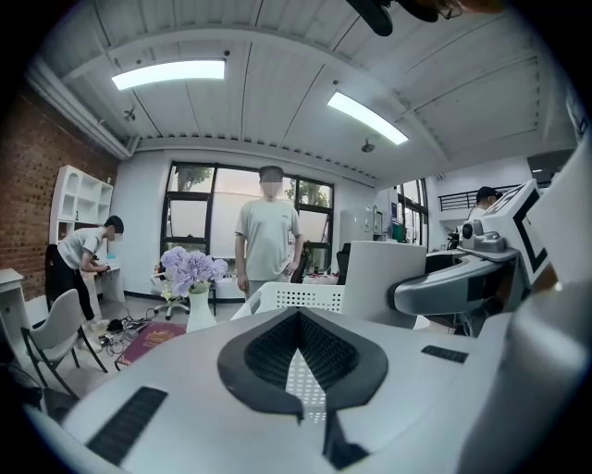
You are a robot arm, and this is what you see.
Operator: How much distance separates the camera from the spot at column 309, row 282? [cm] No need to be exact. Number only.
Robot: 255
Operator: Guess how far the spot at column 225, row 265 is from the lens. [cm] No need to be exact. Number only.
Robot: 35
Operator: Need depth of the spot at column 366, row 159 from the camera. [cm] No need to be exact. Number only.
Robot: 246
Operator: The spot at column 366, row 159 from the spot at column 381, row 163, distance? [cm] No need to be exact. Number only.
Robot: 36
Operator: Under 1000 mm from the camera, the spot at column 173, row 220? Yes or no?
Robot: no
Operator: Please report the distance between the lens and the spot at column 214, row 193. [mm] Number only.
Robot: 2327
